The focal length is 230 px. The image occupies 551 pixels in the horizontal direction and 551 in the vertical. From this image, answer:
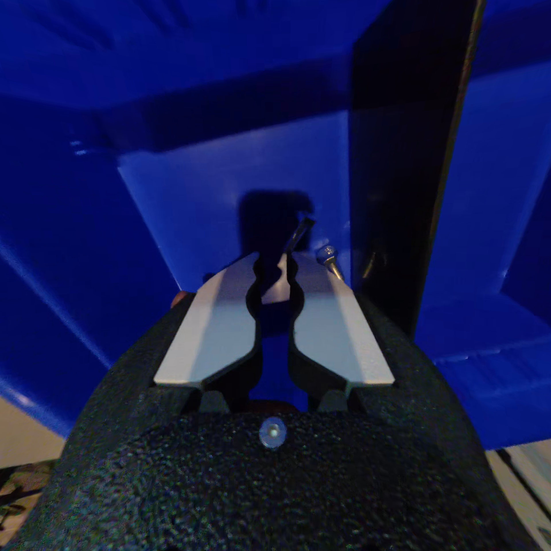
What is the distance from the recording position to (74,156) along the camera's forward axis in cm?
10.2

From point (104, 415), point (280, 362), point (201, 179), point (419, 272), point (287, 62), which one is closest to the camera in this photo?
point (104, 415)

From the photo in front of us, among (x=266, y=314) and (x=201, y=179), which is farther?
(x=266, y=314)

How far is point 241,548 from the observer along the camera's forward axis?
0.119 ft

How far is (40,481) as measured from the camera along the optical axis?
2.008 meters

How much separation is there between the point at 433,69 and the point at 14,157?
13.5cm

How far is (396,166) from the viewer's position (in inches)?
3.57

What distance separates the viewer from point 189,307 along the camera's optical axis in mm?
88

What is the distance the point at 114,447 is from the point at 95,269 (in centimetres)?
8.2

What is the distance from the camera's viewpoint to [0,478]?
137.7 cm

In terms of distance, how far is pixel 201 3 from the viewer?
0.060 meters

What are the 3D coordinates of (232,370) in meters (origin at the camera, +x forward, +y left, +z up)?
(0.066, 0.012, -0.027)

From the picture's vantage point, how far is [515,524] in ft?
0.138

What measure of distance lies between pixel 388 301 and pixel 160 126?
150 millimetres

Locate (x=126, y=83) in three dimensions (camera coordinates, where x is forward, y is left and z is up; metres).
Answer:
(0.095, 0.061, 0.079)

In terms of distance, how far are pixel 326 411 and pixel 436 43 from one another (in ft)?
0.328

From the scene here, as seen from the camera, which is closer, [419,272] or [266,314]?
[419,272]

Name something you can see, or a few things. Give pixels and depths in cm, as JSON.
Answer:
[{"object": "silver bolt", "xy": [329, 259], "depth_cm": 16.0}, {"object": "blue bin", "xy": [89, 238], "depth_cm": 10.4}, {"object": "tall black divider", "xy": [396, 178], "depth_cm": 9.1}]
